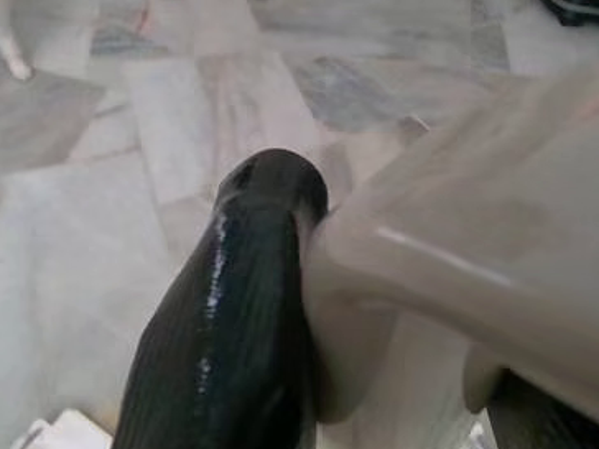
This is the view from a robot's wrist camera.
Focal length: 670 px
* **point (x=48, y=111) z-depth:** 1.107 meters.
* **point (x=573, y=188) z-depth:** 0.077 meters.
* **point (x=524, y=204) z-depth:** 0.079 meters.
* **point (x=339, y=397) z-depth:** 0.078 meters.
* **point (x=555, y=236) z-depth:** 0.074 meters.
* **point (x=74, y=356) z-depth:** 0.848 meters.
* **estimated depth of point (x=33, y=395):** 0.812 meters.
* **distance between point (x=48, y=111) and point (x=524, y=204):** 1.139 meters.
